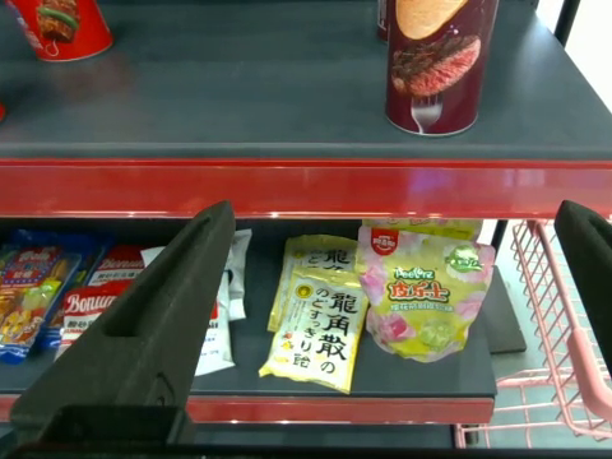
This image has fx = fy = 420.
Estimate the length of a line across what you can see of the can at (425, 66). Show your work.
Real size ≈ 5.9 cm
Endpoints: (388, 66), (485, 68)
Size in the image = sqrt((485 - 388)^2 + (68 - 66)^2) = 97 px
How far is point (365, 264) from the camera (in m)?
0.537
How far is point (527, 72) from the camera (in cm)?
34.4
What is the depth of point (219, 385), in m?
0.581
